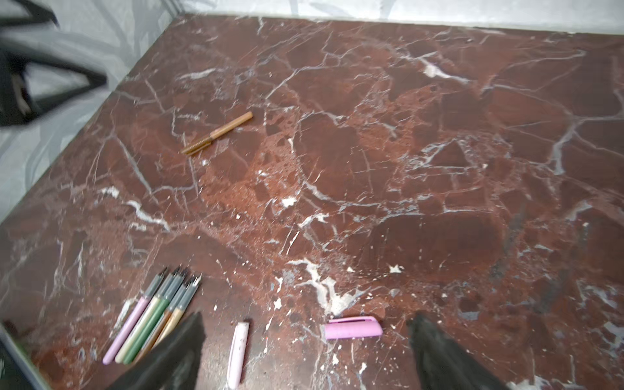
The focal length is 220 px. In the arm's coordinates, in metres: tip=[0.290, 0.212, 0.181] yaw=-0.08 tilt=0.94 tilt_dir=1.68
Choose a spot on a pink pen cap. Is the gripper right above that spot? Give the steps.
Pink pen cap: pixel (352, 327)
Going straight down, the gripper lands at: (339, 314)
Error right in the picture ~ 0.013 m
Error up in the picture ~ -0.011 m
Picture right, in the arm's axes = (cos(yaw), sin(yaw)) = (cos(-0.08), sin(-0.08)) = (0.997, -0.080)
Picture up, in the arm's axes = (-sin(yaw), cos(yaw)) = (0.080, 0.997)
Move = error right * picture right + error up * picture up = 0.013 * (0.997, -0.080) + (-0.011) * (0.080, 0.997) = (0.012, -0.012) m
Target = tip + move = (0.290, 0.212) + (0.012, -0.012) = (0.302, 0.200) m
Length of the move = sqrt(0.012**2 + (-0.012)**2) = 0.017 m
Lined up (within 0.02 m)? 0.017 < 0.02, so yes
